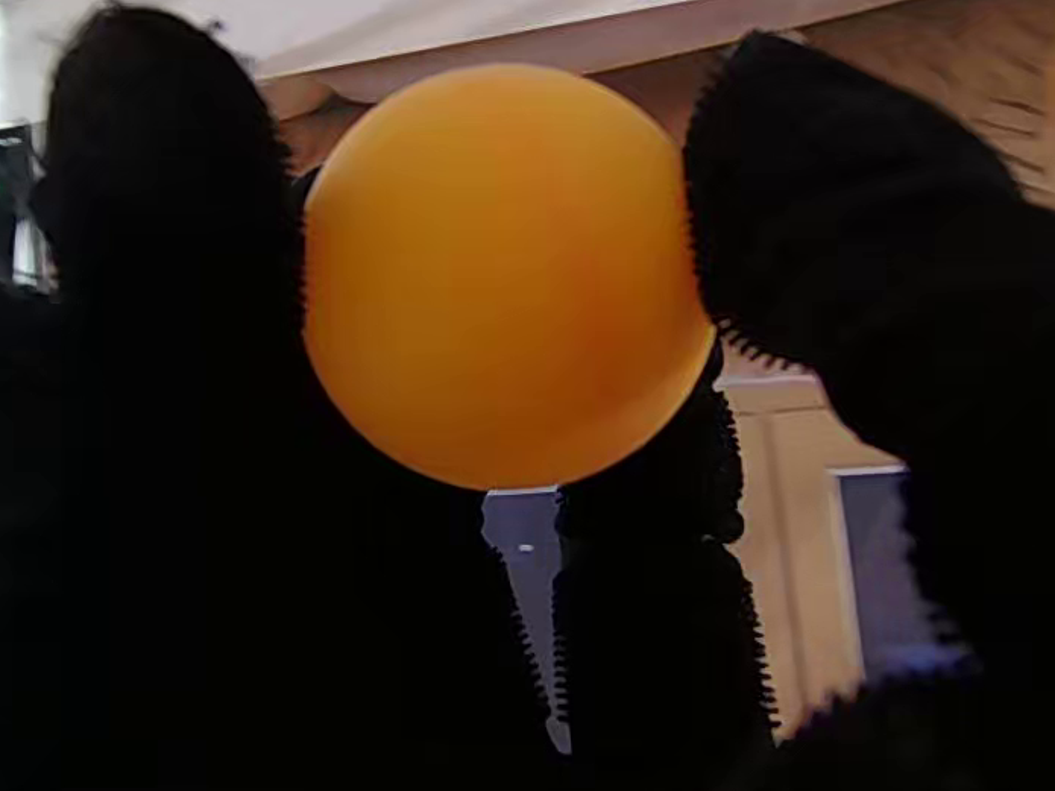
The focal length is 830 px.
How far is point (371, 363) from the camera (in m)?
0.09
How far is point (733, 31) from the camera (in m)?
0.49
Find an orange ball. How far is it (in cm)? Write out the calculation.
Position in the image: (506, 316)
Edge pixels: (456, 72), (539, 484)
Span in the image = sqrt((539 - 456)**2 + (484 - 72)**2) = 420 px
Actual span ~ 4.8 cm
Depth = focal length * actual span / span in the image = 830 * 4.8 / 420 = 9.5 cm
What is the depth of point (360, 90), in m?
0.58
